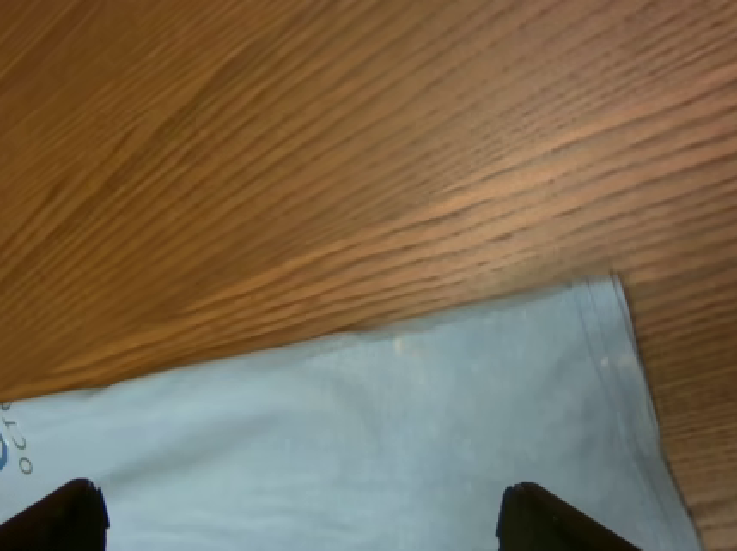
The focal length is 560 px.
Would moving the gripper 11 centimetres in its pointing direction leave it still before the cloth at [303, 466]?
Yes.
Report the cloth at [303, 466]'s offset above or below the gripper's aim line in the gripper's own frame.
Down: 14.1 centimetres.
